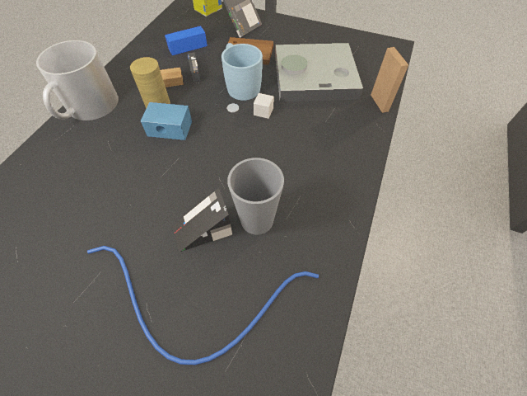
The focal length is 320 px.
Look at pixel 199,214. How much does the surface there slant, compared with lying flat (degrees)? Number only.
37
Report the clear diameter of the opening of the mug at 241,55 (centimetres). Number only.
6.4
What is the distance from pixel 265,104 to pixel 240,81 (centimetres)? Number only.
6.2
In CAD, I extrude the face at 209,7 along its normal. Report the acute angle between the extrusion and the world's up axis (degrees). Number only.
89
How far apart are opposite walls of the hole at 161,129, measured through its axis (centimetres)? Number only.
1.8
